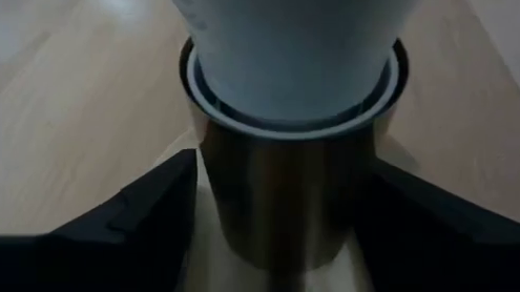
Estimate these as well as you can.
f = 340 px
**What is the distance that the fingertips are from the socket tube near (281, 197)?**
Looks like 3.2 centimetres.

